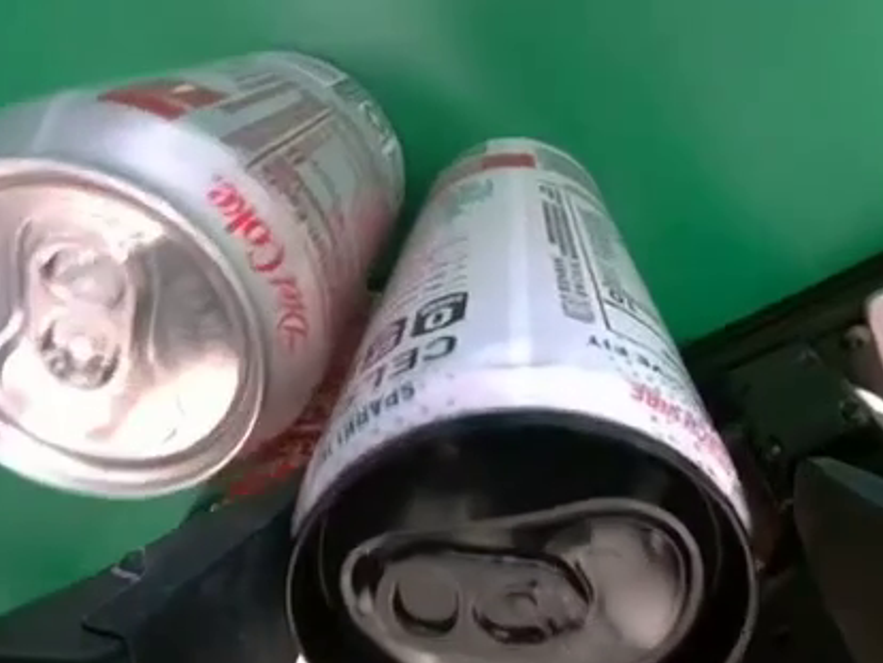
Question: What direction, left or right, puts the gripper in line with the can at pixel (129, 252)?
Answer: left

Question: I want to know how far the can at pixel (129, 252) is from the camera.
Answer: 105 millimeters

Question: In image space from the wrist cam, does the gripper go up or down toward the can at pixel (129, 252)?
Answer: up

